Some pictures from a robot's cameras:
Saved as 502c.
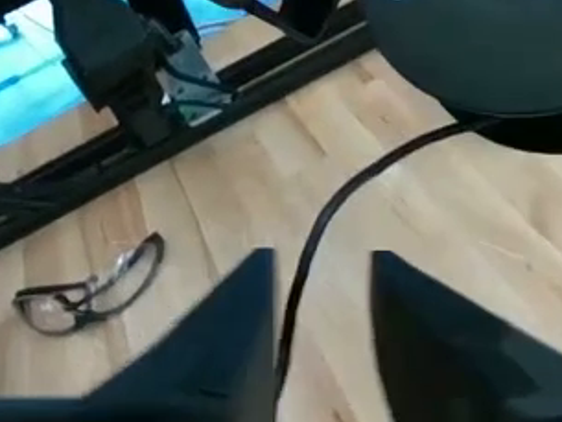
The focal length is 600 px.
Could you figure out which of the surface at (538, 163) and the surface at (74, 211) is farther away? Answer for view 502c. surface at (74, 211)
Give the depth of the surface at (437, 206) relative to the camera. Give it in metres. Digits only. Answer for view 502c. 0.463
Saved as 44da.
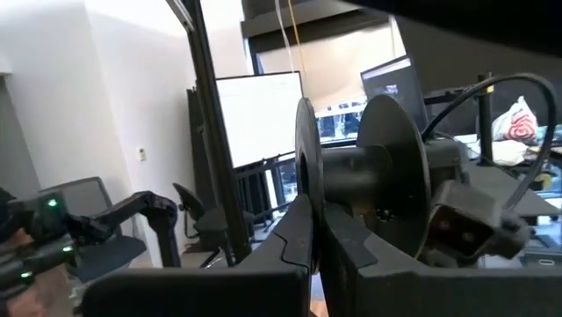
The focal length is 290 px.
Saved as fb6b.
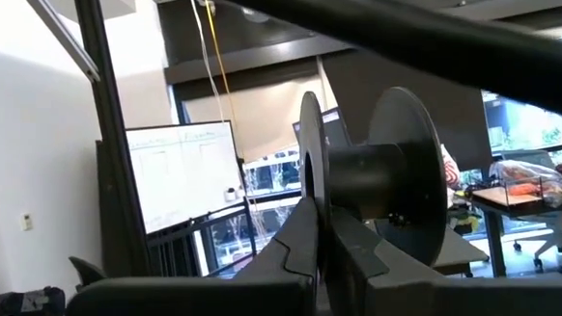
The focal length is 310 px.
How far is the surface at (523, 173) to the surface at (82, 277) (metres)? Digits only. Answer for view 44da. 3.567
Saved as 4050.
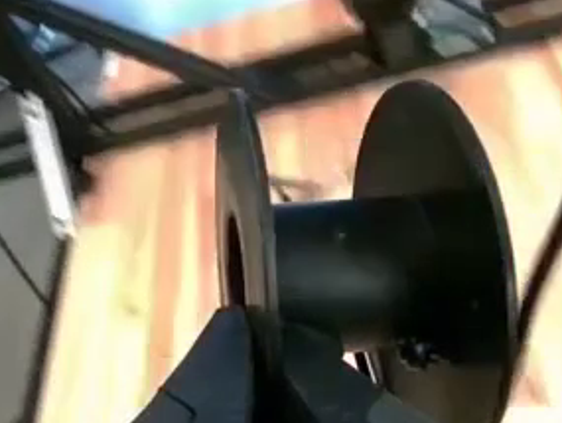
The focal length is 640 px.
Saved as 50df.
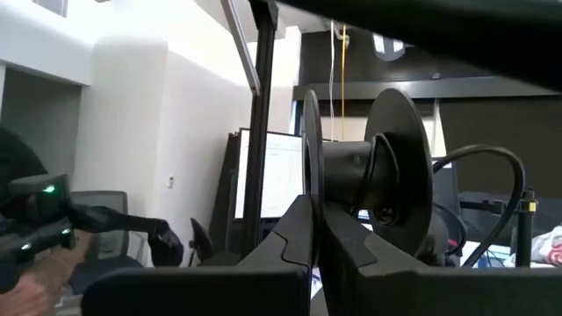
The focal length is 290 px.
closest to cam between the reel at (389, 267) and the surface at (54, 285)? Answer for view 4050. reel at (389, 267)
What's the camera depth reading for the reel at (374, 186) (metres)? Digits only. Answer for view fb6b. 0.125
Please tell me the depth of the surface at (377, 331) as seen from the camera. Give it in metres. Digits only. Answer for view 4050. 0.132
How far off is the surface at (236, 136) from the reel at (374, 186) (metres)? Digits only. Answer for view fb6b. 3.336
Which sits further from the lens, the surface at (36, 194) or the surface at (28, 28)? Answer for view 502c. surface at (28, 28)
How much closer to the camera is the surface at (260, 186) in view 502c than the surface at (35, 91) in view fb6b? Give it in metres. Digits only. 1.978
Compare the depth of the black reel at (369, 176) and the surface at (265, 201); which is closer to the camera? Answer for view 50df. black reel at (369, 176)
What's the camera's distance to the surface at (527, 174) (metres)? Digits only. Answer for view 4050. 0.551
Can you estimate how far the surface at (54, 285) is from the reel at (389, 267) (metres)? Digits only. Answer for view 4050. 0.559
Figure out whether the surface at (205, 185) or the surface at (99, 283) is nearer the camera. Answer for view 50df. surface at (99, 283)
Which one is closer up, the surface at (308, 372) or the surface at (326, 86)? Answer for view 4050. surface at (308, 372)
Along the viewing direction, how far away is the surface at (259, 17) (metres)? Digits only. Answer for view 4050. 0.785
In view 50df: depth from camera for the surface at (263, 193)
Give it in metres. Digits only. 2.886
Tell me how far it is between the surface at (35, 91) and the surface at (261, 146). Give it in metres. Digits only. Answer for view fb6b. 1.996
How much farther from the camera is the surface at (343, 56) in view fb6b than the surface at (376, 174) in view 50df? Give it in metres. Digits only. 3.044
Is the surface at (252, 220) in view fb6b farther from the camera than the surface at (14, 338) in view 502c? yes
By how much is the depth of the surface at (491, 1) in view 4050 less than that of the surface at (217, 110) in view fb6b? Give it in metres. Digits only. 2.750
